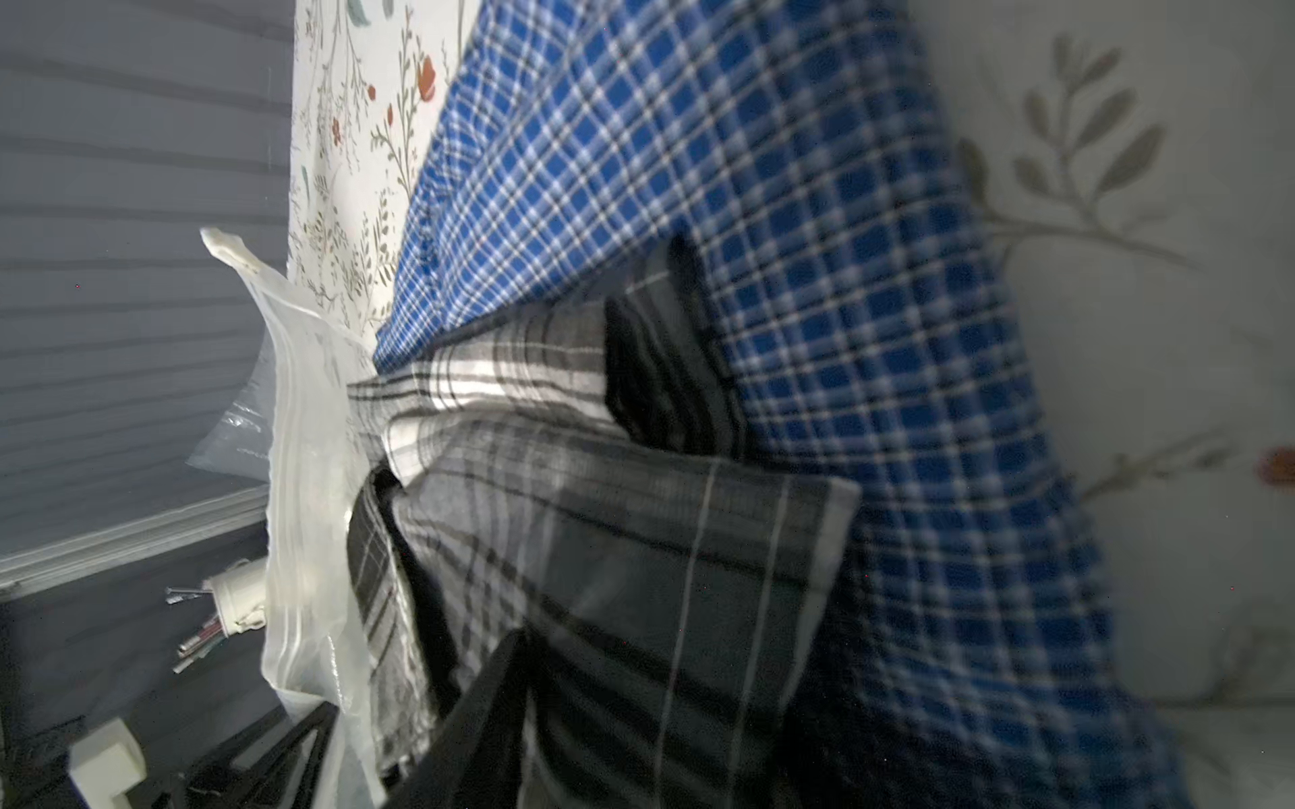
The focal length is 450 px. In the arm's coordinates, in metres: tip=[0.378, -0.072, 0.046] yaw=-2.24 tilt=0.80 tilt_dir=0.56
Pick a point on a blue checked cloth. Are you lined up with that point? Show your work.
Blue checked cloth: at (744, 127)
Where the gripper would land if lowered straight down: (719, 591)
Offset right in the picture ≈ 0.020 m
Offset up in the picture ≈ 0.091 m
Picture right, in the arm's axes = (cos(yaw), sin(yaw)) = (cos(-2.24), sin(-2.24)) = (-0.620, -0.784)
Picture up, in the arm's axes = (-sin(yaw), cos(yaw)) = (0.784, -0.620)
Move = offset right · picture right + offset up · picture up = 0.020 · (-0.620, -0.784) + 0.091 · (0.784, -0.620) = (0.059, -0.072) m
New position = tip + move = (0.378, -0.072) + (0.059, -0.072) = (0.437, -0.144) m
Length of the move = √(0.059² + (-0.072)²) = 0.093 m
Lined up (within 0.02 m)? 0.093 ≥ 0.02, so no
